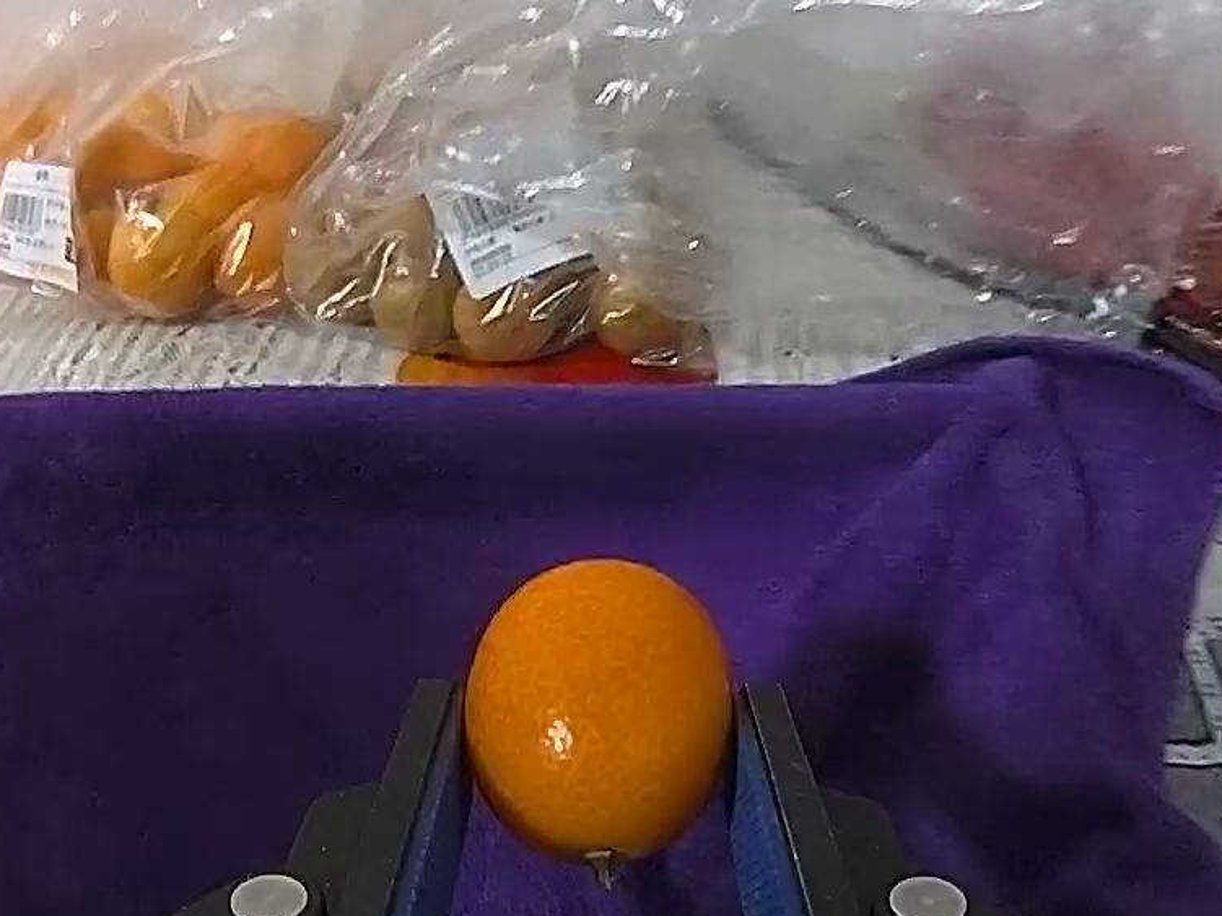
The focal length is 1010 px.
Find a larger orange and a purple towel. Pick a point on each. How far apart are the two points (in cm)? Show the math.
Larger orange: pixel (601, 682), depth: about 10.5 cm
Purple towel: pixel (59, 659), depth: about 19.3 cm
Offset across the image: about 11.9 cm
Depth offset = 19.3 - 10.5 = 8.8 cm
Straight-line distance = sqrt(offset across the image^2 + depth offset^2) = sqrt(11.9^2 + 8.8^2) = 14.8 cm
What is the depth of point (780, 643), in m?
0.183
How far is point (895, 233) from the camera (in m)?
0.234
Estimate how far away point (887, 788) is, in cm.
16.3
